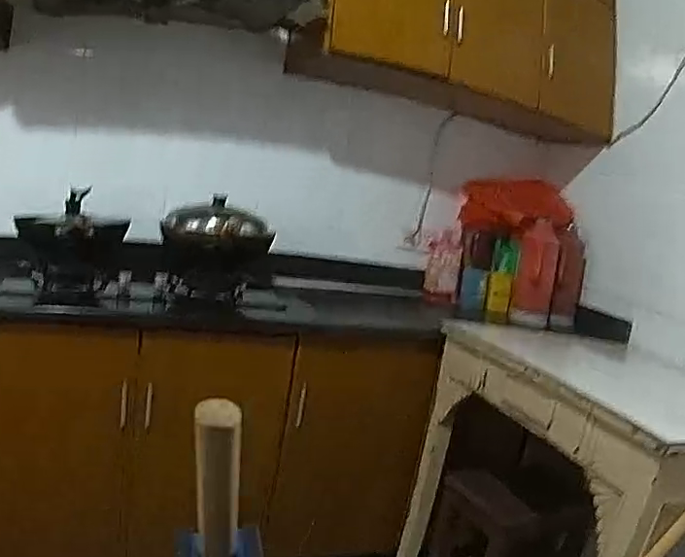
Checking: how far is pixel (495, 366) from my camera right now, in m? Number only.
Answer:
1.34
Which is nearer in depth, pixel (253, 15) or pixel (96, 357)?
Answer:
pixel (96, 357)
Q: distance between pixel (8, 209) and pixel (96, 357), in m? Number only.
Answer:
0.72
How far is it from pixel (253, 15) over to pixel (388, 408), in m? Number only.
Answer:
1.22
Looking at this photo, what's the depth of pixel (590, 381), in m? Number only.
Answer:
1.17
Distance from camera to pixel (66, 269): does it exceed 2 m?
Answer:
nope
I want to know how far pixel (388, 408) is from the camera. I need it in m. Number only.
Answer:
1.58
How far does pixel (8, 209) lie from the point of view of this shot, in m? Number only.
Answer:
1.63
